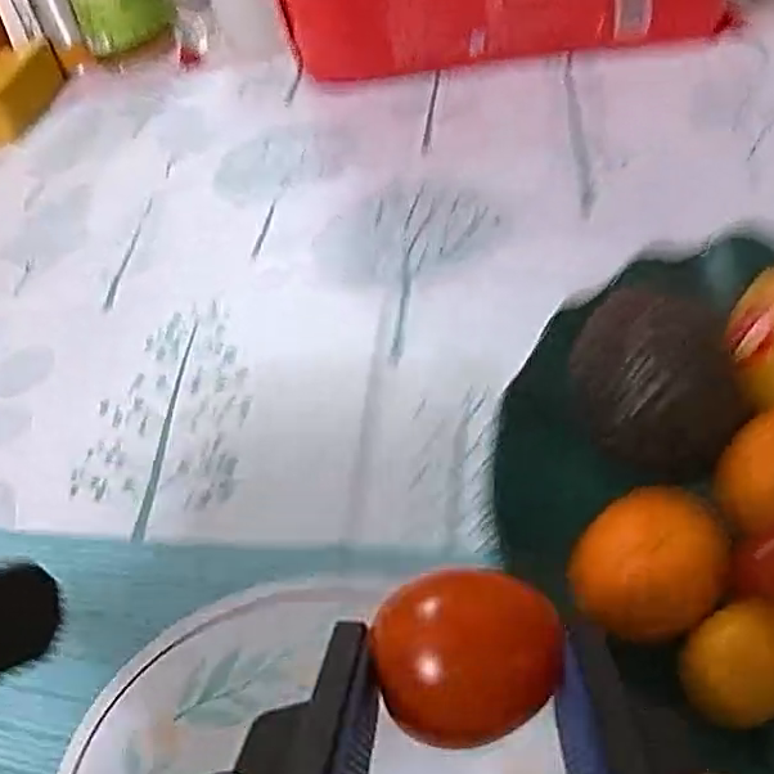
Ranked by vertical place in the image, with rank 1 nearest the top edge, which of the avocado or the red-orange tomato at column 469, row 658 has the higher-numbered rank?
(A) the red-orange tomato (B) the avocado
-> A
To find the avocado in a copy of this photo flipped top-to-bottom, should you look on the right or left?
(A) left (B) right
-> B
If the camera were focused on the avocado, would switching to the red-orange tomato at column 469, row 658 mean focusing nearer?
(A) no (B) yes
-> B
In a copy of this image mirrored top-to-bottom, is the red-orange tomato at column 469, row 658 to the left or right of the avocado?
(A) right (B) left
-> B
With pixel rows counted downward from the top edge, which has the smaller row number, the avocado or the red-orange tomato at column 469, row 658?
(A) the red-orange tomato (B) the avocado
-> B
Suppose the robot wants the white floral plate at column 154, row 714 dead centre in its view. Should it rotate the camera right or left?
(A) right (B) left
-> B
